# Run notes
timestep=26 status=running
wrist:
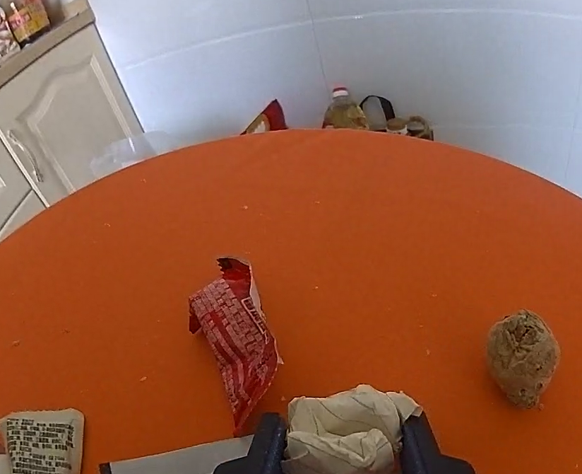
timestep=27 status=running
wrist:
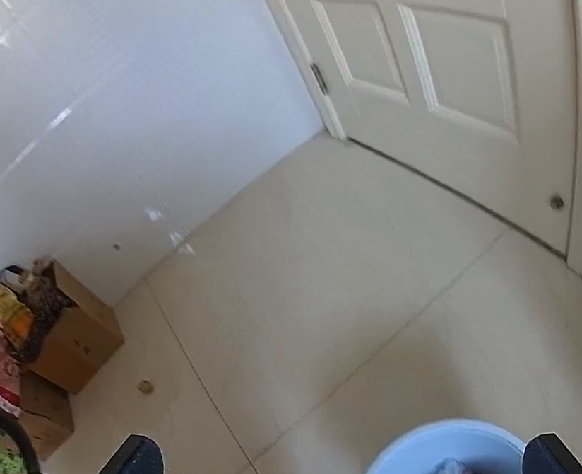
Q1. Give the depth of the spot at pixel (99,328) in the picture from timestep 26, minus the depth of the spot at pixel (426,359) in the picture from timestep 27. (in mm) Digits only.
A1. -639

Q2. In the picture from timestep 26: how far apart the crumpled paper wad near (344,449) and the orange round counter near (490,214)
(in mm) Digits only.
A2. 122

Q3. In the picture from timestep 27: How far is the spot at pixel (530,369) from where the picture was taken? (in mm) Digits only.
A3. 710

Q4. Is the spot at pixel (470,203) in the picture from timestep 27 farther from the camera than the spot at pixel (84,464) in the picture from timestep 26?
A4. yes

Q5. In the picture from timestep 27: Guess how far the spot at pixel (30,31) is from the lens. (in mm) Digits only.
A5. 883

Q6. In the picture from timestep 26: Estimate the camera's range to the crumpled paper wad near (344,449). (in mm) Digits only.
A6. 94

